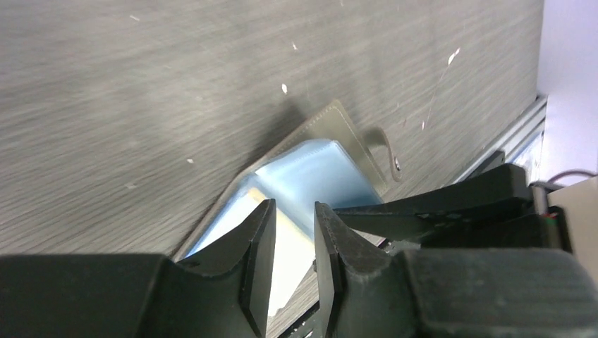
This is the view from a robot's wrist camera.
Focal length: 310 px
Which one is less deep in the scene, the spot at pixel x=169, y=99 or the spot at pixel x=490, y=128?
spot at pixel x=169, y=99

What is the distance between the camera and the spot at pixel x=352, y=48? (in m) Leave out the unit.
0.243

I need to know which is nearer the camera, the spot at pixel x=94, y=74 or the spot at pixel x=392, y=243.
spot at pixel x=94, y=74

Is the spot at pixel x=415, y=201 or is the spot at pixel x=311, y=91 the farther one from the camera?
spot at pixel x=311, y=91

